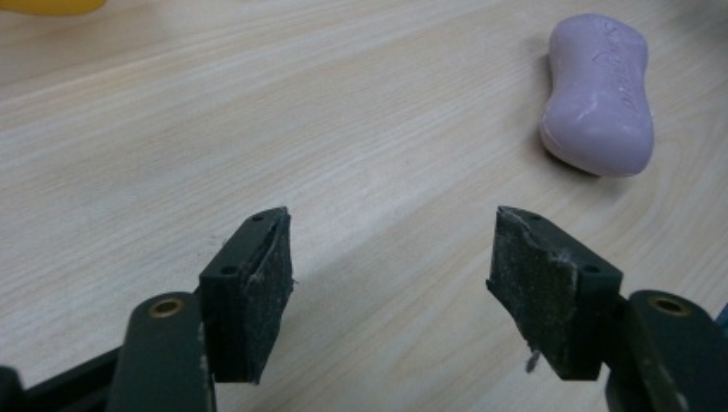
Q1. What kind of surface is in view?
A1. A light wood-grain surface

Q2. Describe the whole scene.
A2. Two dark gripper fingers with worn, scuffed inner pads are open above a pale wood-grain surface. A purple bar of soap with a narrowed middle lies toward the upper right. Part of a yellow object shows at the top left corner, and a bit of something blue is at the right edge.

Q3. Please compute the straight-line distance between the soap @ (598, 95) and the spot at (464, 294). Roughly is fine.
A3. 10cm

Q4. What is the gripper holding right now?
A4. Nothing, it's empty

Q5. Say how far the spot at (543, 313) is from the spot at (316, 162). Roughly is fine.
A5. 10cm

